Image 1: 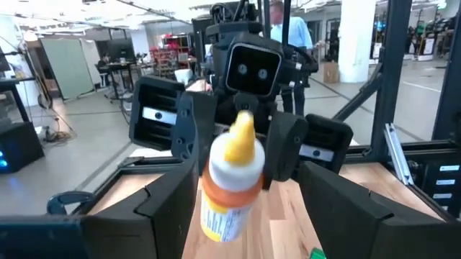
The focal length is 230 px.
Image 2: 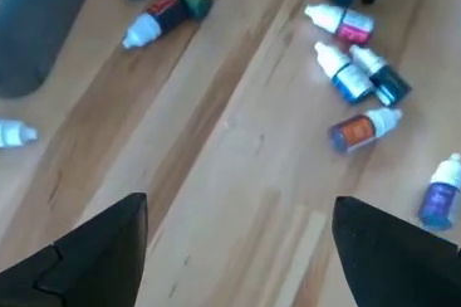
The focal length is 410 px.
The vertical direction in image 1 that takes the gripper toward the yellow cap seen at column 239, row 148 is up.
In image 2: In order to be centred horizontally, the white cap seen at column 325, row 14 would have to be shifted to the left.
